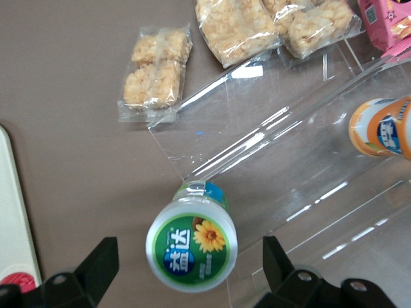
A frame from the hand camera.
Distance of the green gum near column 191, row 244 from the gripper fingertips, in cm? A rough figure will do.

approx. 1 centimetre

